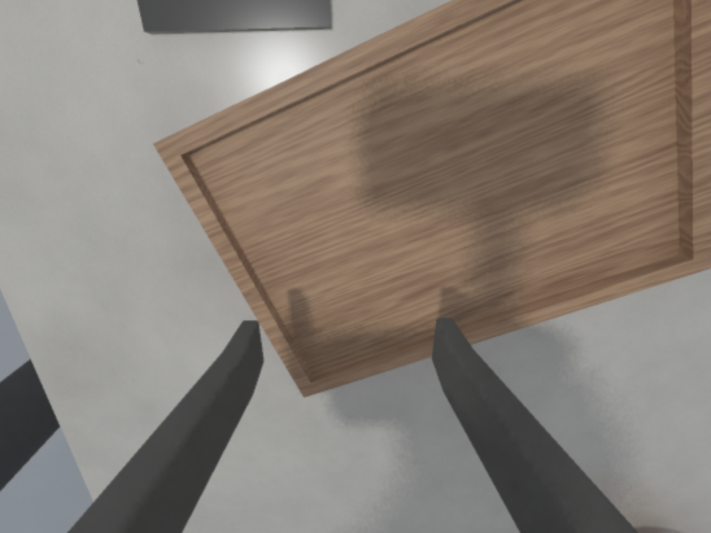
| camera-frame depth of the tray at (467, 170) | 0.163 m |
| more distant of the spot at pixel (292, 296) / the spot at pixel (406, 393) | the spot at pixel (406, 393) |
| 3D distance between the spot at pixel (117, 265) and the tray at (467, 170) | 0.175 m |
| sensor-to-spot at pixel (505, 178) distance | 0.164 m |
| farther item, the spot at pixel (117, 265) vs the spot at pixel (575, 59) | the spot at pixel (117, 265) |
